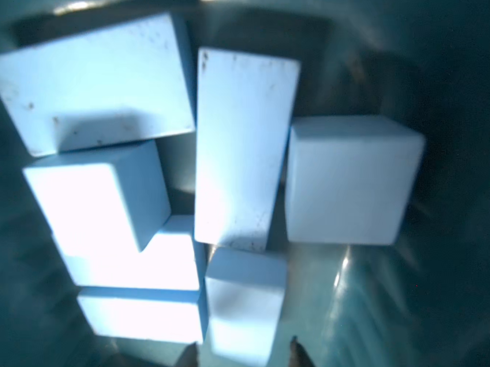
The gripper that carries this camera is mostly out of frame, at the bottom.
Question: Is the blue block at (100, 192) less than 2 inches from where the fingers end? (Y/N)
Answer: N

